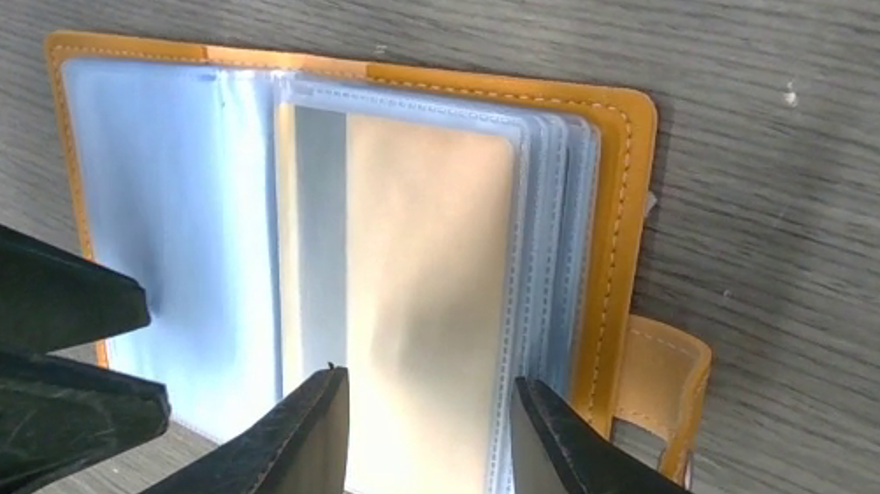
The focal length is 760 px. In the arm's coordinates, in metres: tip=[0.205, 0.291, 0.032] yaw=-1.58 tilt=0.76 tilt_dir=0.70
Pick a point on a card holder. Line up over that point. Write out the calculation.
Card holder: pixel (369, 217)
Where the gripper would land: (447, 376)
Gap right in the picture ~ -0.017 m
Gap up in the picture ~ 0.032 m
Picture right, in the arm's axes = (cos(yaw), sin(yaw)) = (cos(-1.58), sin(-1.58)) = (-0.009, -1.000)
Picture up, in the arm's axes = (-sin(yaw), cos(yaw)) = (1.000, -0.009)
Move = gap right * picture right + gap up * picture up = -0.017 * (-0.009, -1.000) + 0.032 * (1.000, -0.009) = (0.032, 0.017) m
New position = tip + move = (0.205, 0.291) + (0.032, 0.017) = (0.237, 0.308) m
Length of the move = sqrt(0.032**2 + 0.017**2) = 0.036 m
Lined up to begin with (within 0.02 m)? 0.036 >= 0.02, so no
